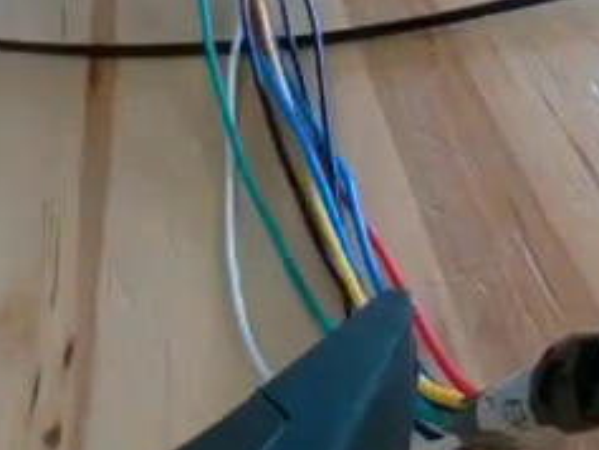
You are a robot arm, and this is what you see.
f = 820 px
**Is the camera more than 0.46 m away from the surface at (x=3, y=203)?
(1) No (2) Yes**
1

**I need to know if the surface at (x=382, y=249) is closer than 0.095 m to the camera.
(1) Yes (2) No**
2

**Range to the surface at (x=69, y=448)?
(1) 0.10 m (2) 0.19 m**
2

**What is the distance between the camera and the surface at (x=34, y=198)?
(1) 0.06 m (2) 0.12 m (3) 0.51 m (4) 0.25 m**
4

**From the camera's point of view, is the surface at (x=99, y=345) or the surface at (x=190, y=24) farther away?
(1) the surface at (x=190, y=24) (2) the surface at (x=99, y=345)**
1

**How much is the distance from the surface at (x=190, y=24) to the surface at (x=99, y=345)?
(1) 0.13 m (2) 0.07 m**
1

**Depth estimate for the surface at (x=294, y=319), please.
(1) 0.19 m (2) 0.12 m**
1

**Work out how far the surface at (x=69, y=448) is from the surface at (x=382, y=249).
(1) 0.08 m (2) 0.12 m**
1

